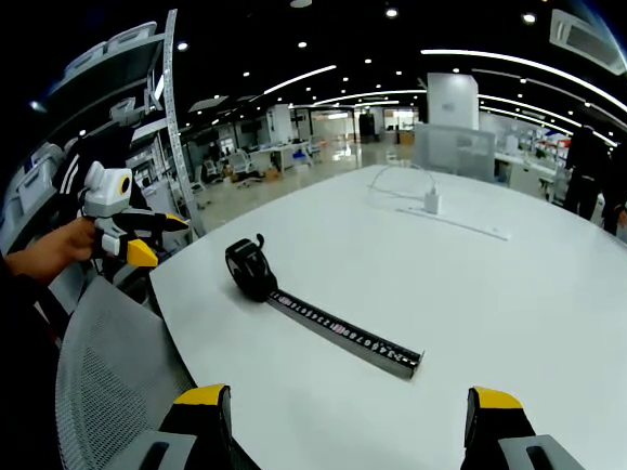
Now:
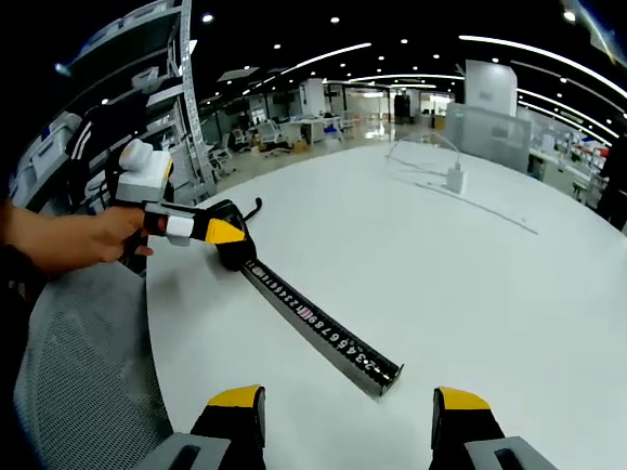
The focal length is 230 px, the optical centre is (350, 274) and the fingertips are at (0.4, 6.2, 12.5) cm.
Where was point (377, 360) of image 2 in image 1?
[404, 353]
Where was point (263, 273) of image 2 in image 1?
[290, 301]
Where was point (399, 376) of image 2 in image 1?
[420, 362]
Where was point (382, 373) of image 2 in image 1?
[409, 361]
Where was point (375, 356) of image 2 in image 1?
[401, 351]
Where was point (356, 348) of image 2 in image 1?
[386, 347]
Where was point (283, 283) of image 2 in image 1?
[311, 307]
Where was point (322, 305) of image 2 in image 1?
[348, 321]
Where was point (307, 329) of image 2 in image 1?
[343, 341]
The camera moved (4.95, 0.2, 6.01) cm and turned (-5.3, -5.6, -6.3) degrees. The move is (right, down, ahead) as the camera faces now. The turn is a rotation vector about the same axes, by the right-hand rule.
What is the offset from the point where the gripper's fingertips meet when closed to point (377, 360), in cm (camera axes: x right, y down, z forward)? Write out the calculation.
In image 1: (404, 353)
Lens distortion: too large to triangulate
Estimated depth ~ 17.0 cm
Right of the camera ~ 2.1 cm
Down from the camera ~ 6.7 cm
Offset = (right, down, depth) - fingertips = (2.1, 6.7, 17.0) - (0.4, 6.2, 12.5) = (1.7, 0.5, 4.5) cm
If I closed now, would that point be between the fingertips? no
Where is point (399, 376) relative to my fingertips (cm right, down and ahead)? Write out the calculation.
In image 1: (420, 362)
Lens distortion: too large to triangulate
Estimated depth ~ 17.0 cm
Right of the camera ~ 3.9 cm
Down from the camera ~ 8.2 cm
Offset = (right, down, depth) - fingertips = (3.9, 8.2, 17.0) - (0.4, 6.2, 12.5) = (3.5, 2.0, 4.5) cm
If I closed now, would that point be between the fingertips? no
